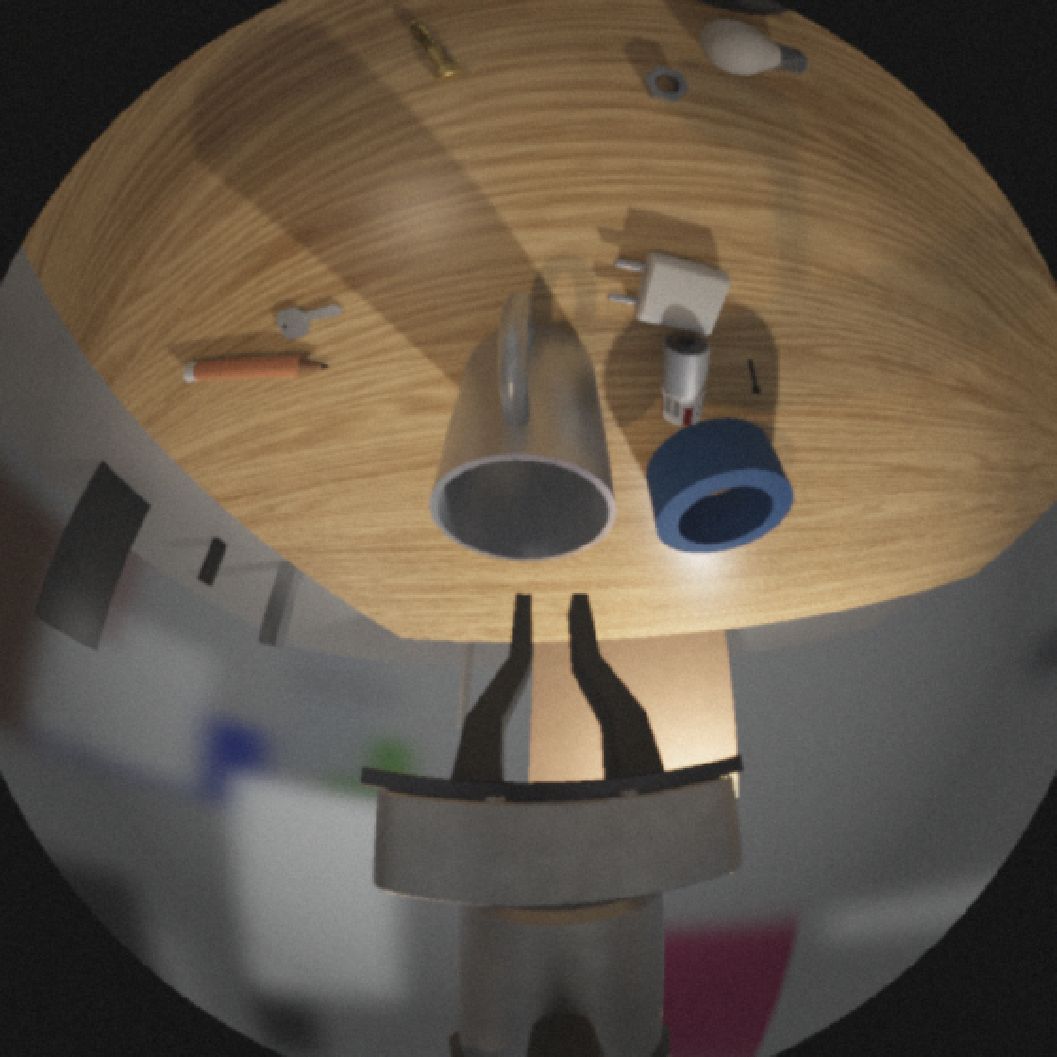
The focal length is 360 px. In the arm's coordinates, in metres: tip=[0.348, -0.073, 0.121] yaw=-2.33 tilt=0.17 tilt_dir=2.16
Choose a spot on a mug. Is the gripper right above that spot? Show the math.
Mug: at (553, 433)
Where the gripper would land: (550, 381)
Error right in the picture ~ -0.001 m
Error up in the picture ~ 0.035 m (as if seen from straight overhead; perspective puts the point's pixel below the landing spot)
Picture right, in the arm's axes = (cos(yaw), sin(yaw)) = (cos(-2.33), sin(-2.33)) = (-0.688, -0.725)
Picture up, in the arm's axes = (-sin(yaw), cos(yaw)) = (0.725, -0.688)
Move = error right * picture right + error up * picture up = -0.001 * (-0.688, -0.725) + 0.035 * (0.725, -0.688) = (0.026, -0.023) m
Target = tip + move = (0.348, -0.073) + (0.026, -0.023) = (0.374, -0.096) m
Distance to move = sqrt(0.026**2 + (-0.023)**2) = 0.035 m
Lined up (within 0.02 m)? 0.035 >= 0.02, so no
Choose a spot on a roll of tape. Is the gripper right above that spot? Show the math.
Roll of tape: at (712, 469)
Where the gripper would land: (550, 381)
Error right in the picture ~ 0.103 m
Error up in the picture ~ -0.025 m
Picture right, in the arm's axes = (cos(yaw), sin(yaw)) = (cos(-2.33), sin(-2.33)) = (-0.688, -0.725)
Picture up, in the arm's axes = (-sin(yaw), cos(yaw)) = (0.725, -0.688)
Move = error right * picture right + error up * picture up = 0.103 * (-0.688, -0.725) + (-0.025) * (0.725, -0.688) = (-0.089, -0.057) m
Target = tip + move = (0.348, -0.073) + (-0.089, -0.057) = (0.259, -0.130) m
Distance to move = sqrt((-0.089)**2 + (-0.057)**2) = 0.106 m
Lined up (within 0.02 m)? 0.106 >= 0.02, so no
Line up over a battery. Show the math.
Battery: at (684, 378)
Where the gripper would land: (550, 381)
Error right in the picture ~ 0.070 m
Error up in the picture ~ 0.025 m
Picture right, in the arm's axes = (cos(yaw), sin(yaw)) = (cos(-2.33), sin(-2.33)) = (-0.688, -0.725)
Picture up, in the arm's axes = (-sin(yaw), cos(yaw)) = (0.725, -0.688)
Move = error right * picture right + error up * picture up = 0.070 * (-0.688, -0.725) + 0.025 * (0.725, -0.688) = (-0.030, -0.068) m
Target = tip + move = (0.348, -0.073) + (-0.030, -0.068) = (0.318, -0.141) m
Distance to move = sqrt((-0.030)**2 + (-0.068)**2) = 0.074 m
Lined up already (within 0.02 m)? 0.074 >= 0.02, so no
